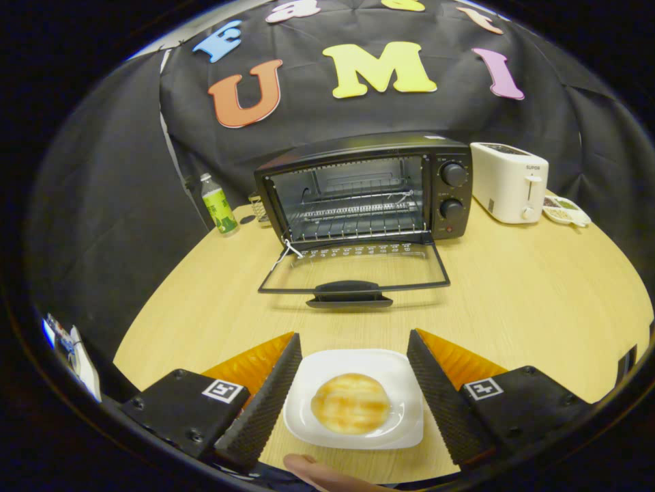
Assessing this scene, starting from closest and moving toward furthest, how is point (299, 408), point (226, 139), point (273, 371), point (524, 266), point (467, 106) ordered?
point (273, 371), point (299, 408), point (524, 266), point (467, 106), point (226, 139)

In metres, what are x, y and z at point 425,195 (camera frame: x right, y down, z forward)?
(0.147, -0.089, 0.303)

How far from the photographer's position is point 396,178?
1.638 ft

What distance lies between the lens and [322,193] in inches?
21.87

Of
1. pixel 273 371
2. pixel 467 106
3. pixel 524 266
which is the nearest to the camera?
pixel 273 371

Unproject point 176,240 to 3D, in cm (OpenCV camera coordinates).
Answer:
(-65.0, -3.1, 76.8)

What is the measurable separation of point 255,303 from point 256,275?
80 millimetres

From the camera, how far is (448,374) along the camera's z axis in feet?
0.24

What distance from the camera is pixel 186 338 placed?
0.28 m

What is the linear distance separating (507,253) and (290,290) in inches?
14.11

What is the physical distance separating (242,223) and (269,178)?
363 mm

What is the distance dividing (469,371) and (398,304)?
0.20 metres

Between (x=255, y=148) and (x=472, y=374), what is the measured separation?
2.744 feet

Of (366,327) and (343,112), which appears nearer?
(366,327)

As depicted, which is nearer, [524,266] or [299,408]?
[299,408]

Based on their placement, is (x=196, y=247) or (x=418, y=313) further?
(x=196, y=247)

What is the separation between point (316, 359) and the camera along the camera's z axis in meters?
0.22

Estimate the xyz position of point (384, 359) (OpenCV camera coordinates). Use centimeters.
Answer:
(5.7, 13.9, 20.0)

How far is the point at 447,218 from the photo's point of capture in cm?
30.0

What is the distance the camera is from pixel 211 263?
1.575ft

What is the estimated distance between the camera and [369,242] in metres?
0.39

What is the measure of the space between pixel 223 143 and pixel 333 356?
849 millimetres

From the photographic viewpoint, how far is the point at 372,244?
390mm
